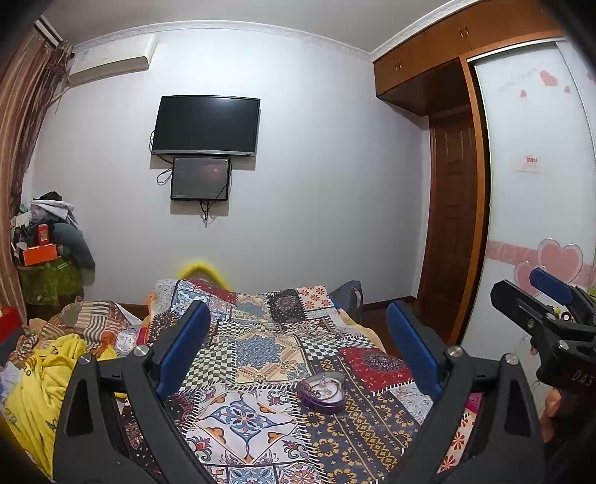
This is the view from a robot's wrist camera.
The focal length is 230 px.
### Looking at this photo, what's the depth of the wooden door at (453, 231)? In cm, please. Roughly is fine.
It's roughly 174 cm from the lens.

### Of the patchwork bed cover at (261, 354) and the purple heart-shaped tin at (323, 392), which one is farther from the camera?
I'd go with the patchwork bed cover.

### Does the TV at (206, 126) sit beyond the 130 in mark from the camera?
No

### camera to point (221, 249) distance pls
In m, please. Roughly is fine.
1.54 m from the camera.

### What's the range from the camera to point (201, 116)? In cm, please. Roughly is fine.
Around 128 cm.

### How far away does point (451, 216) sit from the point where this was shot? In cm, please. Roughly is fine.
Maybe 176 cm.

